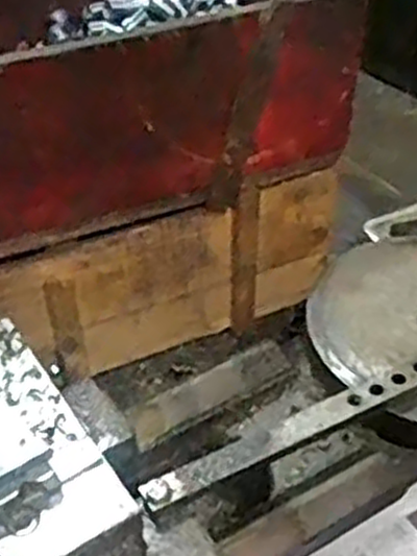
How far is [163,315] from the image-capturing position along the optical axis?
746 mm

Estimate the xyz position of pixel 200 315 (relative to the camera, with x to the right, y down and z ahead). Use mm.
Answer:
(-8, 36, 769)

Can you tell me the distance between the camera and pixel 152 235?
26.70 inches

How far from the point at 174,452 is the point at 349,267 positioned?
0.20m

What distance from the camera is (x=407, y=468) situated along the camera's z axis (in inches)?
21.74

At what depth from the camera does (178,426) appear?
56.9cm

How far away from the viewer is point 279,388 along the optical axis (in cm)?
60.8

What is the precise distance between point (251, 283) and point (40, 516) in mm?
385

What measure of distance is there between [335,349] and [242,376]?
0.07 meters

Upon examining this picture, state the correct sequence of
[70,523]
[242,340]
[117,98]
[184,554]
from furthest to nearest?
1. [242,340]
2. [117,98]
3. [184,554]
4. [70,523]

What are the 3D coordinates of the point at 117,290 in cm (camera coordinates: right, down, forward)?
(-7.9, 1.1, 69.5)

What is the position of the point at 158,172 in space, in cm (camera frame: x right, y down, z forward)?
(-3.9, -8.3, 63.9)

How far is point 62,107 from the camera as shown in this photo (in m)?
0.57

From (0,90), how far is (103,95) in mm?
75

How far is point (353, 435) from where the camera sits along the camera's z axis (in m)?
0.57

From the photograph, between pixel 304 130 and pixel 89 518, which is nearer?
pixel 89 518

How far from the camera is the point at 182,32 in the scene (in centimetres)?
57.6

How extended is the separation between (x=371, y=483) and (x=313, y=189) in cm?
29.7

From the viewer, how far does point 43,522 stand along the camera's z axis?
0.42 metres

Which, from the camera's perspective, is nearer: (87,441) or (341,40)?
(87,441)

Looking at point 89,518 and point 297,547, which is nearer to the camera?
point 89,518

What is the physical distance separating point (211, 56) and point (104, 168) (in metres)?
0.11

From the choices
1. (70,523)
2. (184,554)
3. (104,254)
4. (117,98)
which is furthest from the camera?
(104,254)
